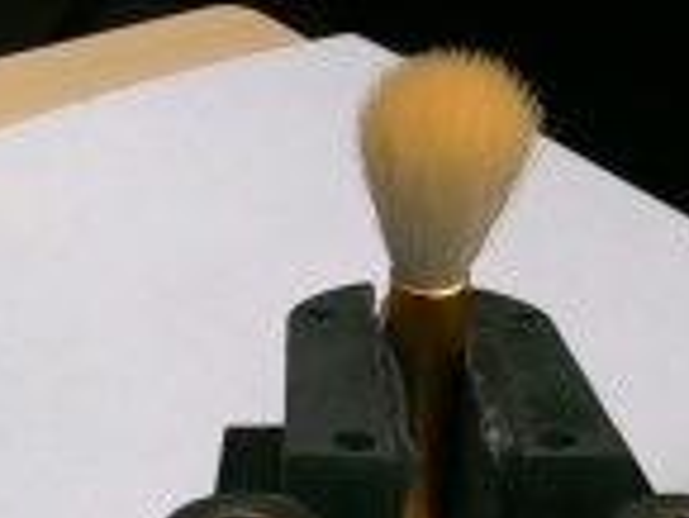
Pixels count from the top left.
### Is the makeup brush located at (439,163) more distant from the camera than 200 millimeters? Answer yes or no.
no

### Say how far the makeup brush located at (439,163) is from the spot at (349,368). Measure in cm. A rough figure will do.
They're about 2 centimeters apart.

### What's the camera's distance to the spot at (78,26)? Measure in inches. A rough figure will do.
About 32 inches.

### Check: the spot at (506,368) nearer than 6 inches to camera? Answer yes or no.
yes

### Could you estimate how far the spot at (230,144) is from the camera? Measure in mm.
That's 515 millimeters.

